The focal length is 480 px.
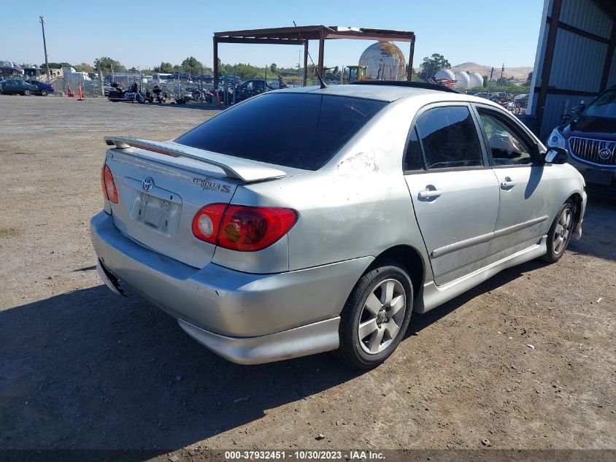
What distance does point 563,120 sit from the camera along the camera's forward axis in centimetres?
934

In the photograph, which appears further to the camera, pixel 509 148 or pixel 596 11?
pixel 596 11

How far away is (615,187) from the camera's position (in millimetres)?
7418

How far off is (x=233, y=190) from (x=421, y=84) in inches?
88.5

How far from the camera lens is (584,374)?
3.17 m

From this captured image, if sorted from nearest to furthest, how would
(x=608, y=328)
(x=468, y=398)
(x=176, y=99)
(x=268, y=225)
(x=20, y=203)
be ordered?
(x=268, y=225), (x=468, y=398), (x=608, y=328), (x=20, y=203), (x=176, y=99)

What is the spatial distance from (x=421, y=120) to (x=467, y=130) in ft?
1.97

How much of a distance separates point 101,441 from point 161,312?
4.37 ft

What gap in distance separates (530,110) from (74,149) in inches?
455

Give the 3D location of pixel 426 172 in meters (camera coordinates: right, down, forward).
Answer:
(0.78, -0.38, 3.16)

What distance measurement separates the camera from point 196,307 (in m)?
2.41

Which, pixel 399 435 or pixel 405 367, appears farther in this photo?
pixel 405 367

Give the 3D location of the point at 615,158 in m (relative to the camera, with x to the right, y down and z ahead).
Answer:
(4.75, -1.13, 7.45)

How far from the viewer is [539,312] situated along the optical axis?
4.05 meters

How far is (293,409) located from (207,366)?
2.20 ft

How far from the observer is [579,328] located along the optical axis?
379cm

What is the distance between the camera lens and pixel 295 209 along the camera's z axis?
2.38m

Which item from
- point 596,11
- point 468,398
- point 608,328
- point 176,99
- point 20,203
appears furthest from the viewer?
point 176,99

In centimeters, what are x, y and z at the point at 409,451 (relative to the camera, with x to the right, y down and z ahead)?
(51, 111, 244)

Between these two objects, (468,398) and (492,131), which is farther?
(492,131)

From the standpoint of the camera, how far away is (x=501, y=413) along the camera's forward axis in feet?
9.01

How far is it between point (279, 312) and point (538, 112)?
12.5 metres

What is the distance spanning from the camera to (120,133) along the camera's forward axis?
14.9 meters
